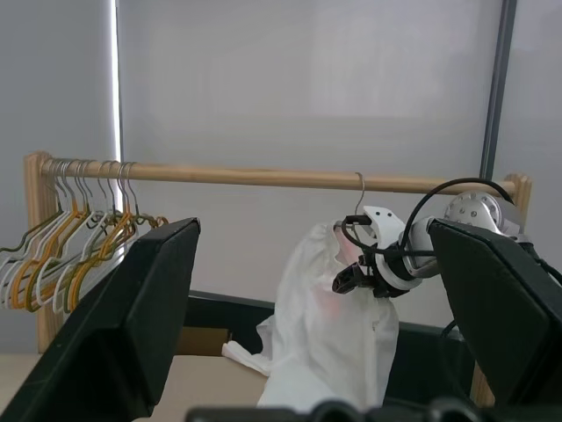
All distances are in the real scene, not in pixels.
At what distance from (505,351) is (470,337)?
0.013m

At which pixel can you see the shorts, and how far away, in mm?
(329,344), 501 mm

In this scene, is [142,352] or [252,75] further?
[252,75]

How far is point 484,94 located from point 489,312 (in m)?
0.946

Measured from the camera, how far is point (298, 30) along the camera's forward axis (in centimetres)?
89.8

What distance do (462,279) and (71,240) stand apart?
1.910ft

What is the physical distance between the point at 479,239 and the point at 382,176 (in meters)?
0.438

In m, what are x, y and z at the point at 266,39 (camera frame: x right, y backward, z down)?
(-0.028, -0.915, -0.461)

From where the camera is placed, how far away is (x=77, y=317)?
0.064 meters

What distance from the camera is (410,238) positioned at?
0.381 meters

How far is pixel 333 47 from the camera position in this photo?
0.889 m

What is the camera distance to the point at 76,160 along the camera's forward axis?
0.562 meters

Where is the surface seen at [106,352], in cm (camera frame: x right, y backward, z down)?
(-3.2, -6.4, 2.6)

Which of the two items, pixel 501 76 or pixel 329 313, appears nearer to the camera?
pixel 329 313

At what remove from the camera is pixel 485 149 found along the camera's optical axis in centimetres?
82.8

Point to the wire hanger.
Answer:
(362, 186)

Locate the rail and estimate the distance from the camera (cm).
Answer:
(262, 178), 55.0 cm

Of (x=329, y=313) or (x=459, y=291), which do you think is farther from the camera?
(x=329, y=313)

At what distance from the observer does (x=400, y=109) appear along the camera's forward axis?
2.894ft

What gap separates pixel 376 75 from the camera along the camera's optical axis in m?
0.880
